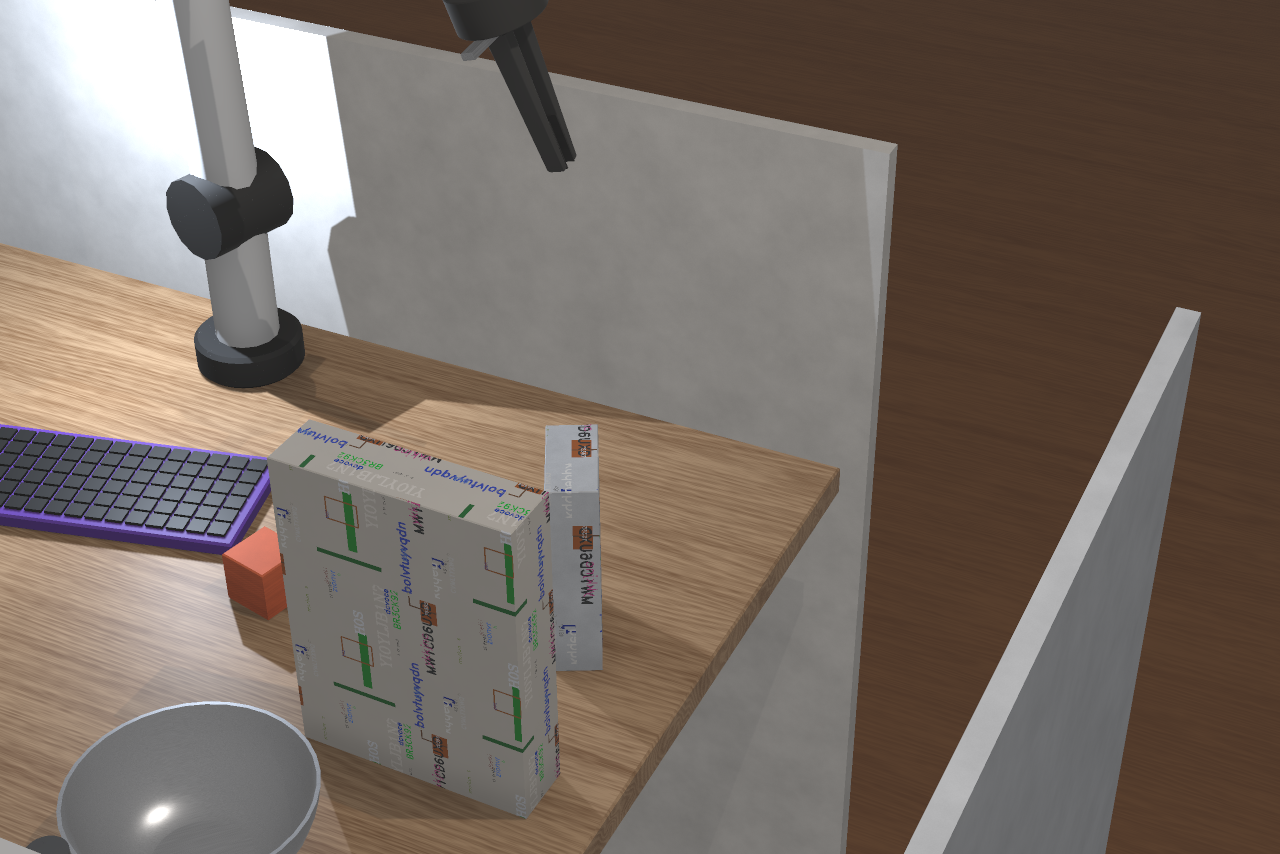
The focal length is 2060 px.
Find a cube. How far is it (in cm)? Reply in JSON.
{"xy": [256, 574], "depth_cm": 169.0}
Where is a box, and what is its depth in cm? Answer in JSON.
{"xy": [575, 544], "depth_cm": 158.5}
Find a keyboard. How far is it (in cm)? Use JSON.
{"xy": [129, 489], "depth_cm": 183.6}
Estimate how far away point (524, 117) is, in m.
1.557
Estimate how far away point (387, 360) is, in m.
2.034
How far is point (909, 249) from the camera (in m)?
3.656
